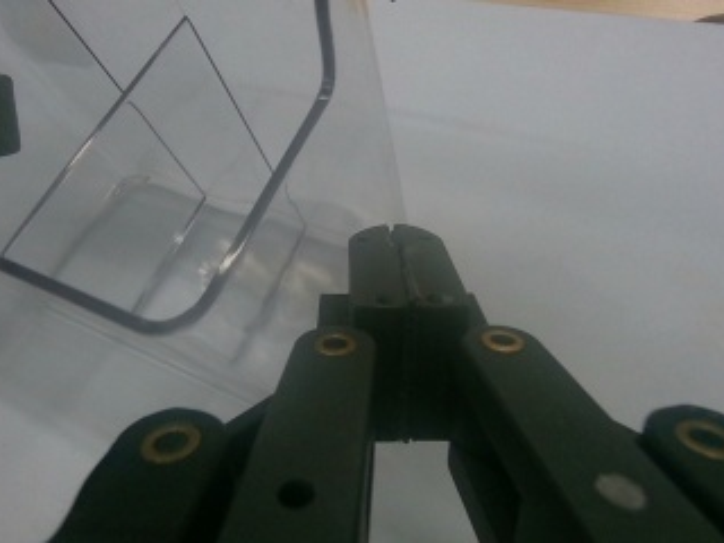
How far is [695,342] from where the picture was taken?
134mm

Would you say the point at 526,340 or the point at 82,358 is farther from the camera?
the point at 82,358

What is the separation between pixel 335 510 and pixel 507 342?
0.132 feet

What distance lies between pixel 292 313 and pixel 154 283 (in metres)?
0.05

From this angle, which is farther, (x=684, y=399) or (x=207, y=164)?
(x=207, y=164)

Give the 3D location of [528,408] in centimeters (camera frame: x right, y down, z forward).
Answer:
(2.1, 1.7, 6.1)

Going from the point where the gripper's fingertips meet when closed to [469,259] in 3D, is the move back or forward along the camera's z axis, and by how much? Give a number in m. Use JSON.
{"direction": "forward", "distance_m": 0.046}

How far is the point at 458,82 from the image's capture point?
20.1 centimetres

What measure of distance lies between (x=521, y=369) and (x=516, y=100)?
15.1cm

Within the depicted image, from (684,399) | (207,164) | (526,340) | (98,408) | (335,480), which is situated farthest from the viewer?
(207,164)

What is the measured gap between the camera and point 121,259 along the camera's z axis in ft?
0.59

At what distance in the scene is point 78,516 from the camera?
0.05 m

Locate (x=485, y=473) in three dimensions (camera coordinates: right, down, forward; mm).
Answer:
(18, 29, 71)

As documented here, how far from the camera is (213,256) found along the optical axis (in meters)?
0.17

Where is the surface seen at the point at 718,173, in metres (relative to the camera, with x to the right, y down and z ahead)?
(0.116, -0.032, 0.161)

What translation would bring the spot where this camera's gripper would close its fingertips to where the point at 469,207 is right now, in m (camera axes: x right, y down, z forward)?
(0.030, -0.029, 0.056)

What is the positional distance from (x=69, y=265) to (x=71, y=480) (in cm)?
8.1

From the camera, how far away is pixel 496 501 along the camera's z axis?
6.8 centimetres

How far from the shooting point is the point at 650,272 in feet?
0.48

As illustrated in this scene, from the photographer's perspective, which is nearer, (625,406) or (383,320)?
(383,320)

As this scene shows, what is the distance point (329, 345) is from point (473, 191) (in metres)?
0.11

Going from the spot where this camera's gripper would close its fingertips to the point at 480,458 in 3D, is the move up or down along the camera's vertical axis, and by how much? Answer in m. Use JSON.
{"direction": "down", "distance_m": 0.021}

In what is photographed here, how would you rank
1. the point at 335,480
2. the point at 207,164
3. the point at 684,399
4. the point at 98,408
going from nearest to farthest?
the point at 335,480
the point at 684,399
the point at 98,408
the point at 207,164

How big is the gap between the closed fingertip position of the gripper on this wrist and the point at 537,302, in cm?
5.7

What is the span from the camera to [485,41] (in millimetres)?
212

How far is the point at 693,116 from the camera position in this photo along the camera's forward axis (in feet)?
0.57

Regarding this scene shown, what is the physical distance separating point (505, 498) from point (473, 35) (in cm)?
20.3
